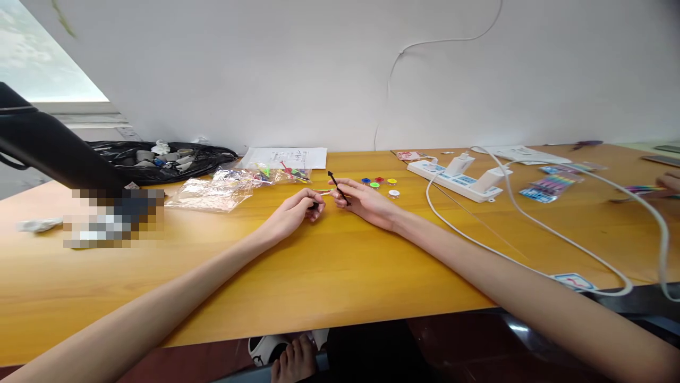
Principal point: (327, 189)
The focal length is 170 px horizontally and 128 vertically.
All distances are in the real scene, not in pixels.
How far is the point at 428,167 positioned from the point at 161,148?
812mm

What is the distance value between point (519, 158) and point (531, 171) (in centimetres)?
7.9

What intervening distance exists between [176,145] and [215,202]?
0.38m

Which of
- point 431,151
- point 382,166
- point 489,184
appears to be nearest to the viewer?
point 489,184

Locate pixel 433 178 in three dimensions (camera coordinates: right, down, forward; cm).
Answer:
(27.1, -3.9, 43.1)

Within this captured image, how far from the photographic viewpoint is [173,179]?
0.44 meters

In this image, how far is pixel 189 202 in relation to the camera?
36.9 cm

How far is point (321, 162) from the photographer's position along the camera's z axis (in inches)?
20.79

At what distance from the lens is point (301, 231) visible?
0.30 metres

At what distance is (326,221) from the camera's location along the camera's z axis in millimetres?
317

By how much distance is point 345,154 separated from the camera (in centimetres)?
63.4

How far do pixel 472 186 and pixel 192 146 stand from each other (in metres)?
0.81

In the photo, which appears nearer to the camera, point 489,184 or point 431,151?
point 489,184

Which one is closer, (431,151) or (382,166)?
(382,166)

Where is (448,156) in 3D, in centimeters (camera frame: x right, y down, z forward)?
(45.4, -16.7, 63.5)

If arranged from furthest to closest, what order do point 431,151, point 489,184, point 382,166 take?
point 431,151, point 382,166, point 489,184

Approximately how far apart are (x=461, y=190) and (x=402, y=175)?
0.15 metres

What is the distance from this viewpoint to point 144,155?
0.49 meters

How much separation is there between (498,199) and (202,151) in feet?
2.62

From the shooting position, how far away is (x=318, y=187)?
433 mm

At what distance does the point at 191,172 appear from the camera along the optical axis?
45.3cm

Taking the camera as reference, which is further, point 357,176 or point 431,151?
point 431,151

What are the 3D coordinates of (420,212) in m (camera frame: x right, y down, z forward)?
(0.191, 0.063, 0.348)
